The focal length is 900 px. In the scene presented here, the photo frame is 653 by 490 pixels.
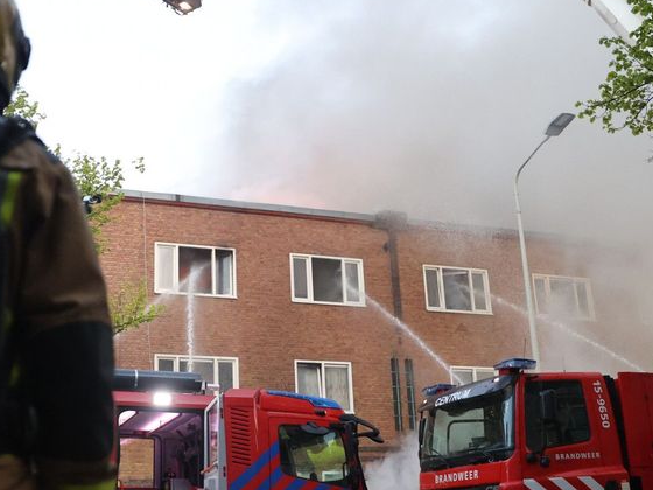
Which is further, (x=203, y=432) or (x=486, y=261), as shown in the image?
(x=486, y=261)

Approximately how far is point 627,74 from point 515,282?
13870mm

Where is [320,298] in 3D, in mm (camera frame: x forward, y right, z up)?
(22053, -177, -1287)

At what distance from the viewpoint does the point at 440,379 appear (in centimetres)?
2234

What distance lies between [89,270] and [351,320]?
2054 cm

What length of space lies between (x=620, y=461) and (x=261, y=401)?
13.4ft

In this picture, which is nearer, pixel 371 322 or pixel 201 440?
pixel 201 440

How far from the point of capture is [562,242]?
2593 cm

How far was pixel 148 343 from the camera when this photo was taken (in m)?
19.6

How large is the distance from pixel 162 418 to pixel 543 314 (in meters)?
16.6

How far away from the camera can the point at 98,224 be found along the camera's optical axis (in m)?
17.9

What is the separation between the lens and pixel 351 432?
36.7 ft

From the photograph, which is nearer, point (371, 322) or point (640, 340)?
point (371, 322)

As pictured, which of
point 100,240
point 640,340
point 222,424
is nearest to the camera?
point 222,424

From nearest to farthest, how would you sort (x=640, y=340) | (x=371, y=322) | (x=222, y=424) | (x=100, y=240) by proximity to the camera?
(x=222, y=424)
(x=100, y=240)
(x=371, y=322)
(x=640, y=340)

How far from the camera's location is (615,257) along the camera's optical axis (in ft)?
88.0

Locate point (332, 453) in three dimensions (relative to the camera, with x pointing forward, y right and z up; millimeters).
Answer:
(11010, 64, -2509)

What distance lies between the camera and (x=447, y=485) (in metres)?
10.8

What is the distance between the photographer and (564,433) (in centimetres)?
1031

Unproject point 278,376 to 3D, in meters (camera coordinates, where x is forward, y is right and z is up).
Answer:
(20.71, -1.13, -3.00)

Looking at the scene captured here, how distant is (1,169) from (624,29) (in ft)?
52.3

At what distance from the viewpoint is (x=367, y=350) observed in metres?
21.9

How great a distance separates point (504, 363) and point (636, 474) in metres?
1.91
